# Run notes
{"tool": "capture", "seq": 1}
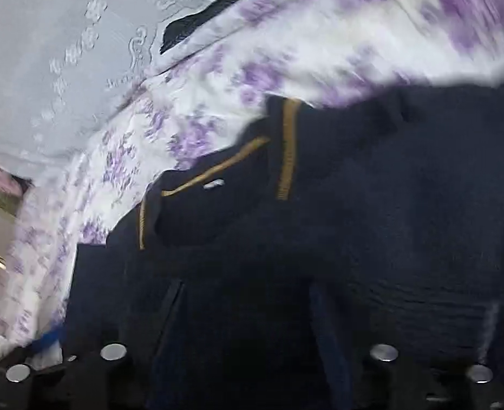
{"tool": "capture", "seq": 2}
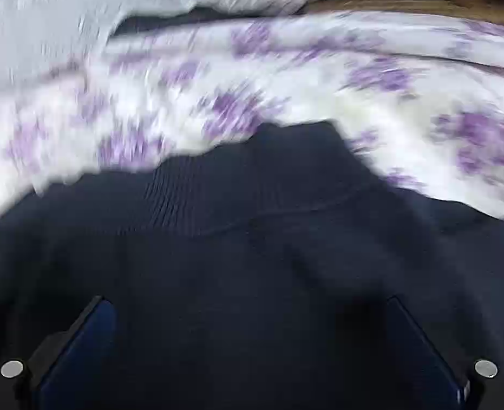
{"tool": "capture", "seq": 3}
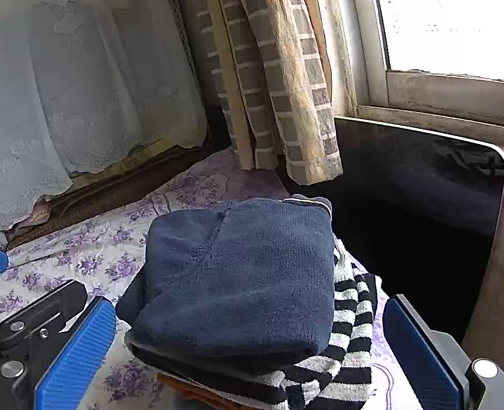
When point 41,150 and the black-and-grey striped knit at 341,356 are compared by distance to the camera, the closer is the black-and-grey striped knit at 341,356.
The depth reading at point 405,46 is sixty-two centimetres.
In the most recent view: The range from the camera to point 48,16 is sixty-nine centimetres.
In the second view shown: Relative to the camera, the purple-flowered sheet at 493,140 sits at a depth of fourteen centimetres.
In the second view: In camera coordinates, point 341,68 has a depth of twenty centimetres.
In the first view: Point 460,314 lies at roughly eight centimetres from the camera.
